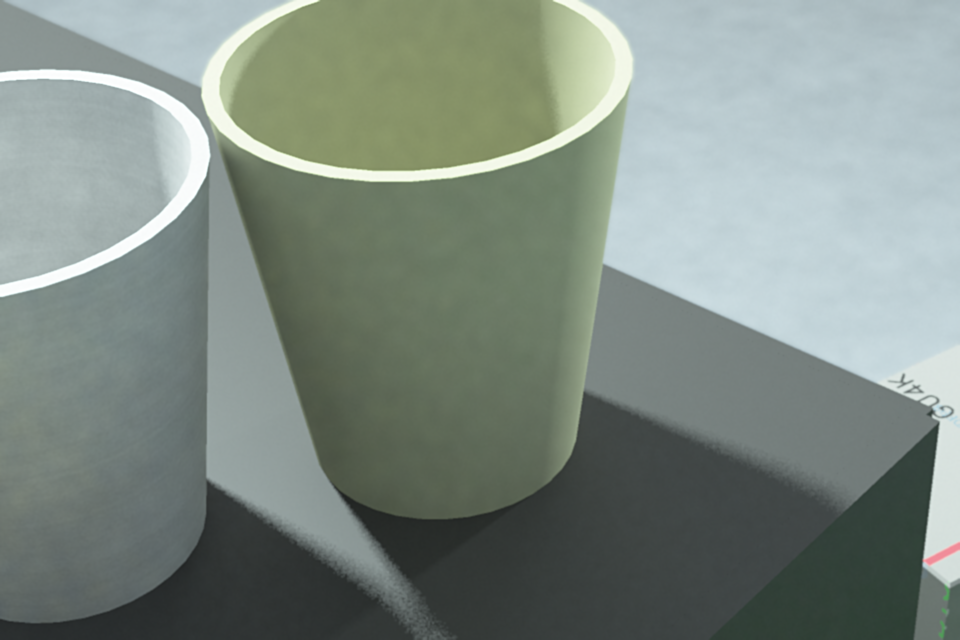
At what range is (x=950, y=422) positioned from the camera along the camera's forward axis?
20.34 inches

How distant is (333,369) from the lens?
1.140ft

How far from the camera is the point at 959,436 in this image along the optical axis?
512 mm

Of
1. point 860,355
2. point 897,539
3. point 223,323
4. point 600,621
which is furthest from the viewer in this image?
point 860,355

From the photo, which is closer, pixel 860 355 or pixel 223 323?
pixel 223 323

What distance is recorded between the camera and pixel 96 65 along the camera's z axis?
20.97 inches

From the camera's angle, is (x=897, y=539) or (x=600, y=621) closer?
(x=600, y=621)

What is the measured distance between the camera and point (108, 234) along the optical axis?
0.366 m

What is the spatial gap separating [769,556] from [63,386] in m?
0.136

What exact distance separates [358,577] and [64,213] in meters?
0.091

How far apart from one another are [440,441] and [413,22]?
3.36 inches

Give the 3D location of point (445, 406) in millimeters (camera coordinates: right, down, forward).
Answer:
(-6, 16, 347)

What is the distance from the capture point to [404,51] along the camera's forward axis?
0.377 m

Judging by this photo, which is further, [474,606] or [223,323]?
[223,323]

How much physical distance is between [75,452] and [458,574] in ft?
0.255

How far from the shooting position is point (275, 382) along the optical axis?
1.336 ft

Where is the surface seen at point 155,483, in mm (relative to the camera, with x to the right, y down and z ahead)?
(-59, 30, 340)

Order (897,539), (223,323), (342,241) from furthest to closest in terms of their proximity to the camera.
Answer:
(223,323) > (897,539) > (342,241)

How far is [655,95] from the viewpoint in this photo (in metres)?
2.409

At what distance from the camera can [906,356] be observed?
6.349ft

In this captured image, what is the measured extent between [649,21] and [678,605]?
228.9 cm

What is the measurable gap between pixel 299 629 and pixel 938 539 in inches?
7.92

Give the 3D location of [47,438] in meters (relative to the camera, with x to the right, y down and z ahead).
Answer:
(-0.073, 0.020, 0.318)
